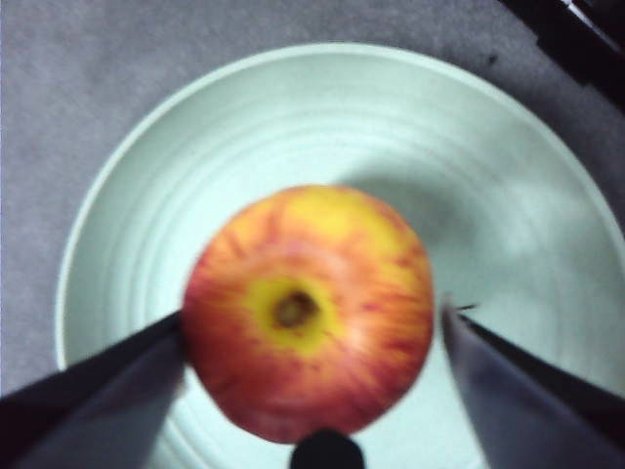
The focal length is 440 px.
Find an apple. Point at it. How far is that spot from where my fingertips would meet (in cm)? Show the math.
Where the fingertips would meet: at (319, 318), depth ~ 13.4 cm
Apple: at (307, 312), depth ~ 11.1 cm
Forward = object depth - fingertip depth = 11.1 - 13.4 = -2.3 cm
Right of the fingertips ~ -0.3 cm
Down from the fingertips ~ -0.6 cm
Distance = sqrt(forward**2 + right**2 + down**2) = sqrt((-2.3)**2 + (-0.3)**2 + (-0.6)**2) = 2.4 cm
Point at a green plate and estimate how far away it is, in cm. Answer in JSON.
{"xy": [518, 229], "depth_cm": 15.5}
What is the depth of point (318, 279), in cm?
10.6
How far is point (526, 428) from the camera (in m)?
0.089
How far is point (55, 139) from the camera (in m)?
0.198
